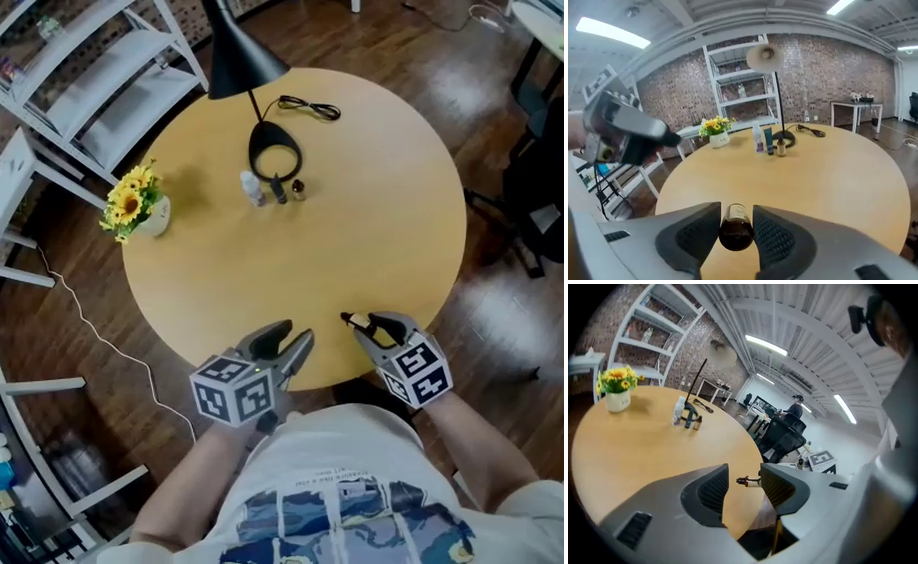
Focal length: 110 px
farther of the spot at [685, 92] and the spot at [826, 132]: the spot at [685, 92]
camera range to the spot at [676, 103]: 232 centimetres
the spot at [646, 82] camera range: 211 centimetres
